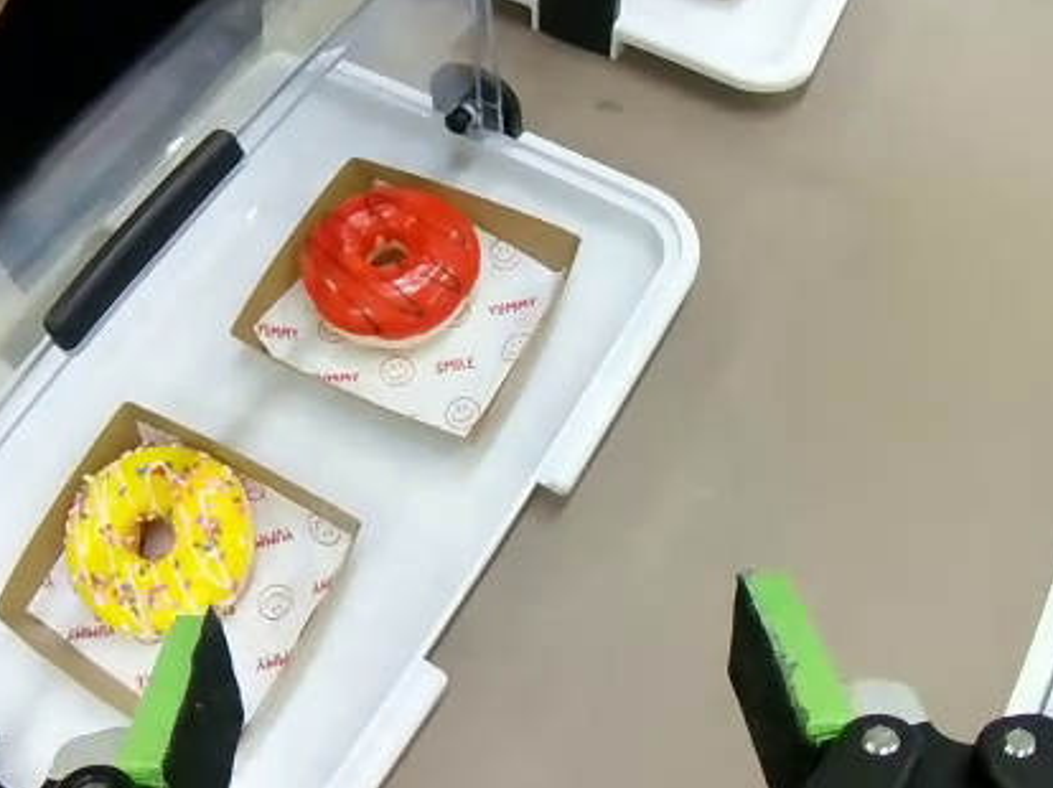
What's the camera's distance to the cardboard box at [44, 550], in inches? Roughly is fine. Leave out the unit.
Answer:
17
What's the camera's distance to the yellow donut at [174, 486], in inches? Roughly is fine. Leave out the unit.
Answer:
16
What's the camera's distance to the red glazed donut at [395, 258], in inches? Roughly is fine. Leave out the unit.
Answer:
19
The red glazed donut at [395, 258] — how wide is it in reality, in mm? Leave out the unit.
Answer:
92
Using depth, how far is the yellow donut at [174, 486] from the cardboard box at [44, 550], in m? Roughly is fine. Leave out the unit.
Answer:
0.08
